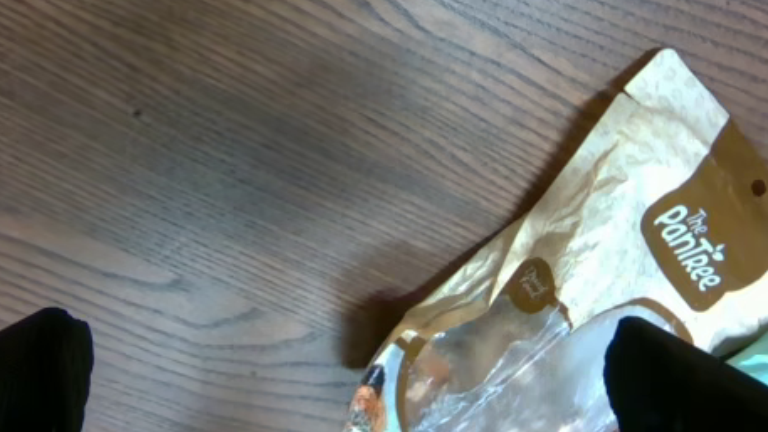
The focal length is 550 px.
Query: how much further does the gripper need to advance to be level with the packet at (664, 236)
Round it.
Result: 12 centimetres
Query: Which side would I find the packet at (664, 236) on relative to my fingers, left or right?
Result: Right
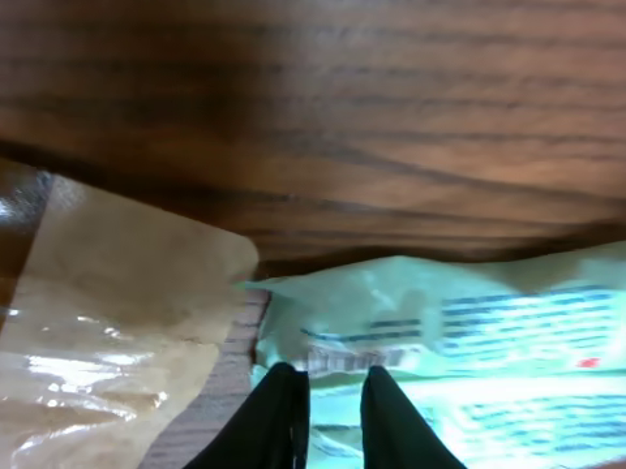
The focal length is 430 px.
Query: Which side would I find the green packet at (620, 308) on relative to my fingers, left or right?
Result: Right
